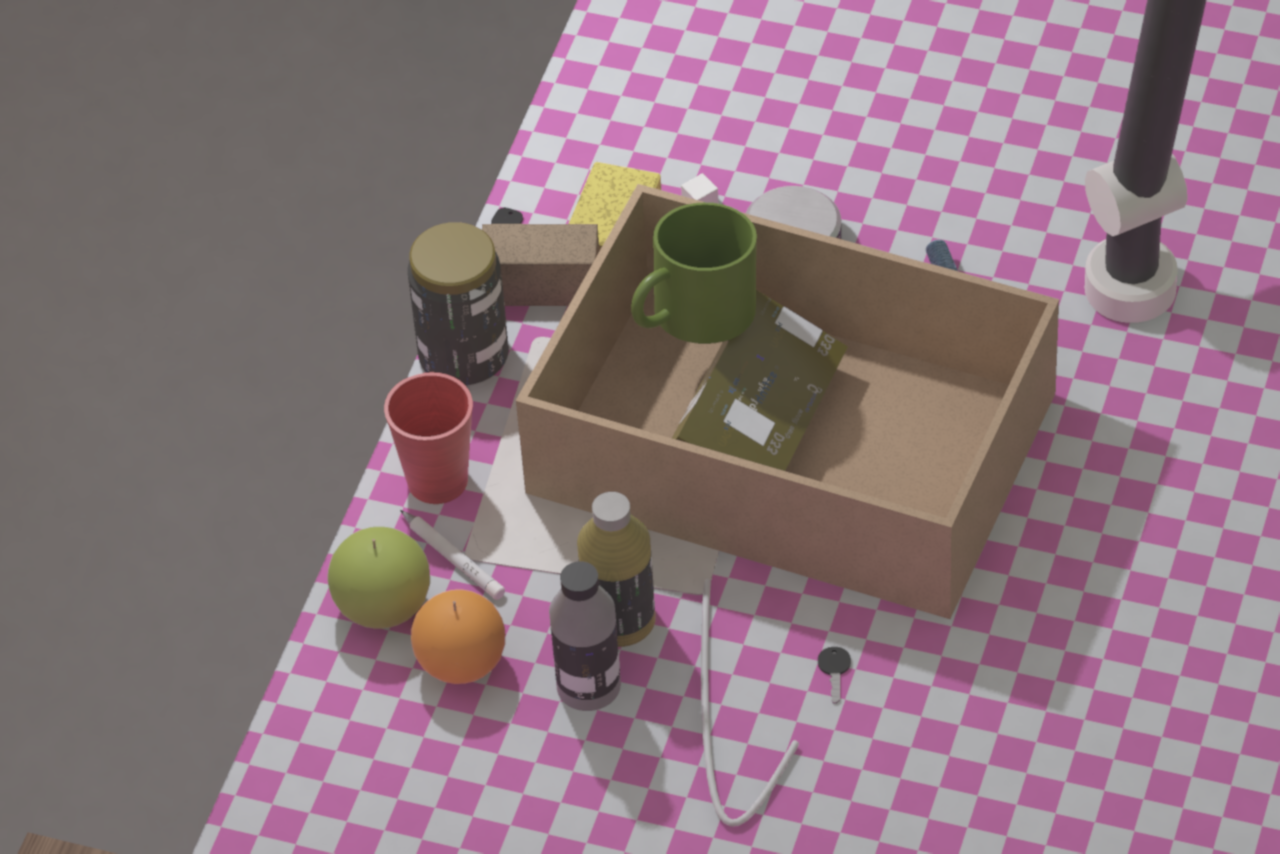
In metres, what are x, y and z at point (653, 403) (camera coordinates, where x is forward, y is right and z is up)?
(3.857, 0.012, 0.020)

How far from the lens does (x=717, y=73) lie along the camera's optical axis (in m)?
4.115

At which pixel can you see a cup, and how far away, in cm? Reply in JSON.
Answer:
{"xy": [431, 434], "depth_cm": 381.2}

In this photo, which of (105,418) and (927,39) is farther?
(105,418)

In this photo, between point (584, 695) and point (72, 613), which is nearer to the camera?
point (584, 695)

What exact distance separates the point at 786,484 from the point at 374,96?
1825 millimetres

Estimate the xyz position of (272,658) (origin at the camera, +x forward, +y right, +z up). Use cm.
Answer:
(483.2, -39.3, -24.7)

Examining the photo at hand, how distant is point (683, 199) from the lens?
3.849 m

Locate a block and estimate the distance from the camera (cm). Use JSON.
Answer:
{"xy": [700, 189], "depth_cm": 399.1}

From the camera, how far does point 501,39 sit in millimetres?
5420

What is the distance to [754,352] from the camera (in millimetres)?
3806

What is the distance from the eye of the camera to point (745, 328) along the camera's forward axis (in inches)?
149.65

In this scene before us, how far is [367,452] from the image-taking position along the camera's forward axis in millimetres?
5012

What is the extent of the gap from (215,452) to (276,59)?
613 mm

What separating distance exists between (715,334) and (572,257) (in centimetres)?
18.1

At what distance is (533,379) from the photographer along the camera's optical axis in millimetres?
3726

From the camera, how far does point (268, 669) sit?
4822 millimetres

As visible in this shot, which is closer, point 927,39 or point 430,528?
point 430,528

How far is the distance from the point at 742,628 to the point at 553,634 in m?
0.183
